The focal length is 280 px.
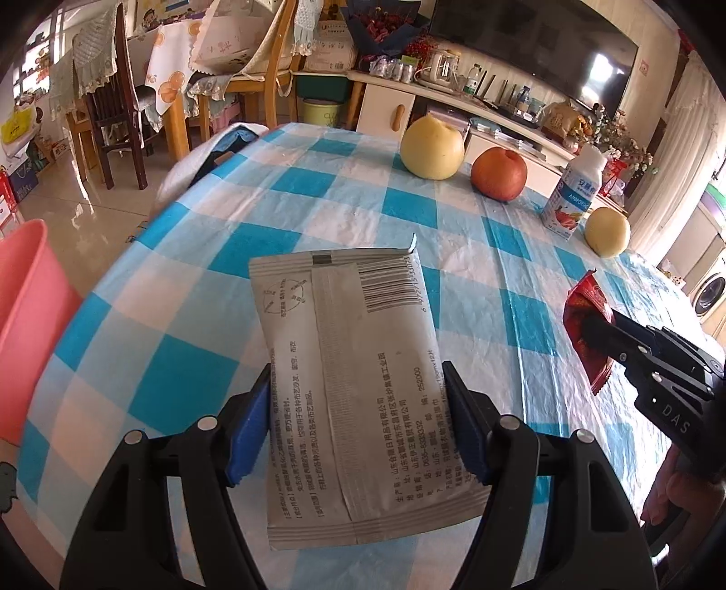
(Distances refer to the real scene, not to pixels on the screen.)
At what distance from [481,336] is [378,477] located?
12.9 cm

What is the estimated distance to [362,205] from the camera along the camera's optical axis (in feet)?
0.833

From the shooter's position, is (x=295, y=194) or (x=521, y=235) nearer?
(x=295, y=194)

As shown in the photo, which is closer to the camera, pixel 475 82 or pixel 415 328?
pixel 415 328

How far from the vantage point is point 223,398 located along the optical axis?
0.416ft

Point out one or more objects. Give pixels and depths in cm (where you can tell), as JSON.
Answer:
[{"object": "pink bin", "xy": [27, 327]}, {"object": "silver sachet", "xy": [349, 386], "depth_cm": 10.0}, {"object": "checked tabletop", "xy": [317, 191], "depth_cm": 25.9}]

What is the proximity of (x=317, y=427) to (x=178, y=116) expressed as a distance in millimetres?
1411

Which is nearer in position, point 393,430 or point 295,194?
point 393,430

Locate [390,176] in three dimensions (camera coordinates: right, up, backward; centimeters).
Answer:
(3.8, 14.1, -30.4)

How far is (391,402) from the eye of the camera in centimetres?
9.7

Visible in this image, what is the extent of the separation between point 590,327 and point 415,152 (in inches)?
10.08

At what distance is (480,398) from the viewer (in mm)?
85

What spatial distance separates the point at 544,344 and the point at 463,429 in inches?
6.04

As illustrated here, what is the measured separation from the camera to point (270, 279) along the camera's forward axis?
127mm

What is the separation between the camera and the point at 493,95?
3.773 feet

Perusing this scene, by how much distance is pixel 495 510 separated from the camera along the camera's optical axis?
4.0 centimetres

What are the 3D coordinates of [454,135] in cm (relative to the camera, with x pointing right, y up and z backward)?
(11.2, 18.7, -27.2)

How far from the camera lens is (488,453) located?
6.2 cm
